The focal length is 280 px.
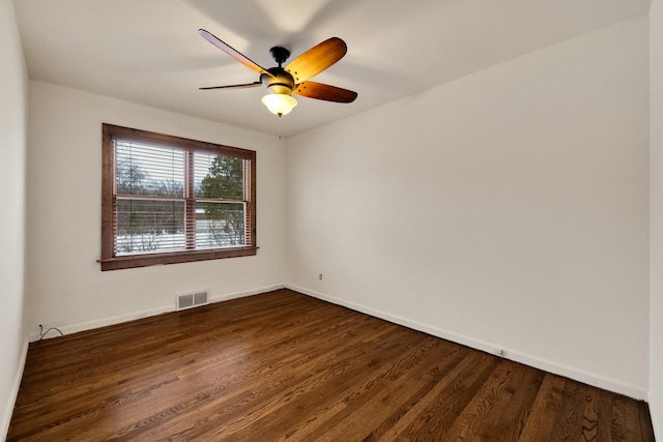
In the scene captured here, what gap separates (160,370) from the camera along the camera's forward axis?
7.84ft

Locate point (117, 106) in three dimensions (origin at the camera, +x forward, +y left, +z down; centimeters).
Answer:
(342, 257, -138)

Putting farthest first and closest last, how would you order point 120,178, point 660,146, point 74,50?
point 120,178 → point 74,50 → point 660,146

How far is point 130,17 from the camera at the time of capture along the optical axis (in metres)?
2.02

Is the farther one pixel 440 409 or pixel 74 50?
pixel 74 50

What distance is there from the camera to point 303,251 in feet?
15.6

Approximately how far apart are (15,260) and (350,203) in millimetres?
3269

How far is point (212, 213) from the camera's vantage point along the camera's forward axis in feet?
14.0

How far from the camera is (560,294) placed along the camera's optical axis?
231 cm

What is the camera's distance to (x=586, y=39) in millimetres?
2180

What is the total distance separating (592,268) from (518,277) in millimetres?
503

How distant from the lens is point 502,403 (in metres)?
1.98

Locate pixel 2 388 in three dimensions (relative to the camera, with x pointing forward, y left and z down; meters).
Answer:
(1.64, 1.89, 0.97)

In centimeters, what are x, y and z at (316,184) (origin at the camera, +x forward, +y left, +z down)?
(454, 24, -58)

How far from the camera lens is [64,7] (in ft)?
6.31

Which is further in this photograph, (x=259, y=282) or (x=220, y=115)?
(x=259, y=282)

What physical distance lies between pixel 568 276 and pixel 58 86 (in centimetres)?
525

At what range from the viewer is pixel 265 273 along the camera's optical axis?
15.9ft

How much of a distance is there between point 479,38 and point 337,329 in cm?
308

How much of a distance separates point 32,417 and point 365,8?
343 centimetres

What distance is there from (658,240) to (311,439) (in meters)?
2.39

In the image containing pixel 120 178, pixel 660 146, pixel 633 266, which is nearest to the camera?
pixel 660 146

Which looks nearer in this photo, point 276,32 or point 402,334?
point 276,32
